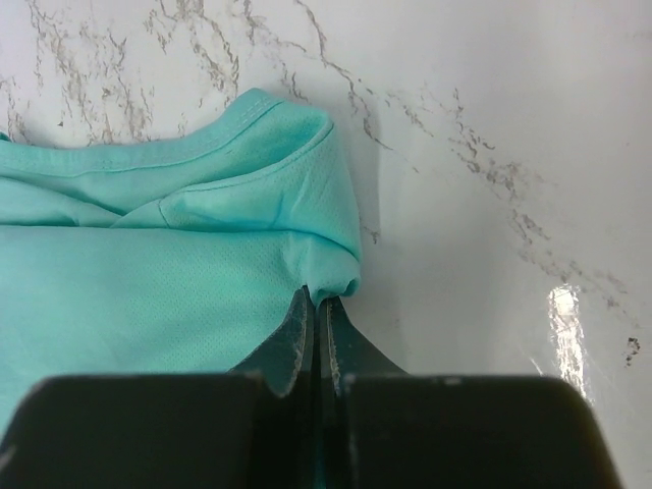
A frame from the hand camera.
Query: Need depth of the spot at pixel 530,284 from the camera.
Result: 127 mm
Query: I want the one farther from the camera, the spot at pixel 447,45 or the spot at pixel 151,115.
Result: the spot at pixel 151,115
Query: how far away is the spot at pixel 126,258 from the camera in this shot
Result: 180 mm
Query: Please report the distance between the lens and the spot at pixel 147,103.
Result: 184 mm
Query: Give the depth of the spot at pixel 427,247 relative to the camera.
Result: 139 mm
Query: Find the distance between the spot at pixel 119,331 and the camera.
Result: 184 mm
